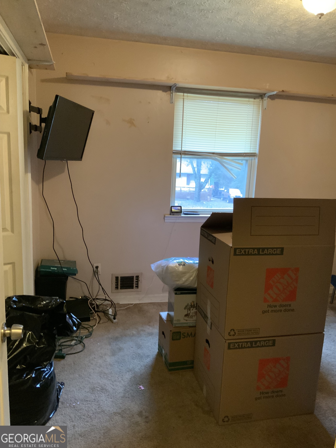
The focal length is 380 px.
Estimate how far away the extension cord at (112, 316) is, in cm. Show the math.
Opposite edges: (108, 308), (115, 322)
True size ~ 14.1 cm
Size in pixels = sqrt((115 - 108)**2 + (322 - 308)**2) = 16 px
Distance from the camera = focal length * true size / size in pixels = 380 * 14.1 / 16 = 334.9 cm
